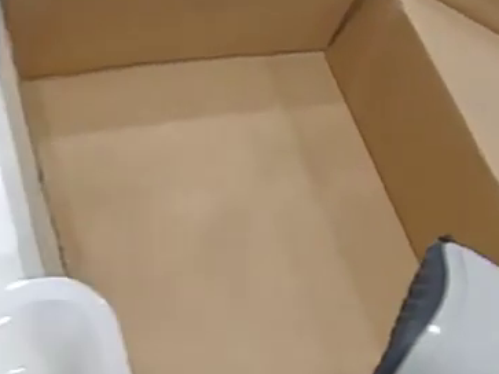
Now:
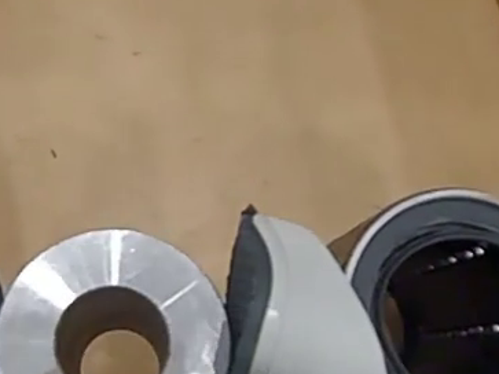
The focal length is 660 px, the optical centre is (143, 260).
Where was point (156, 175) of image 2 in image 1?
out of view
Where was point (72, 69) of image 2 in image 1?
[188, 329]
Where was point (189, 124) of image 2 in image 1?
[263, 366]
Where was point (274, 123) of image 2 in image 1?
[314, 366]
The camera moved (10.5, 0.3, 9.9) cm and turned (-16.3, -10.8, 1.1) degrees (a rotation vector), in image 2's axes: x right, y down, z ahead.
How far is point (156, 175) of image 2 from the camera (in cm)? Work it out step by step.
Same point in image 1: out of view, so can't triangulate
Depth by eye ≈ 20.5 cm
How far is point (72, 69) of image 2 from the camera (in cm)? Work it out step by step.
Same point in image 1: (188, 329)
Lens distortion: small
With the camera's turn undone = (188, 329) rotated by (16.3, 10.8, -1.1) degrees = (318, 136)
Parallax in x = 318 - 72 = 246 px
Pixels from centre = 318 - 143 = 175 px
Depth = (focal length · move right - pixels from centre · move ahead) / parallax = (660 · 10.5 - 175 · 9.9) / 246 = (6930 - 1732.5) / 246 = 5197.5 / 246 = 21.1 cm
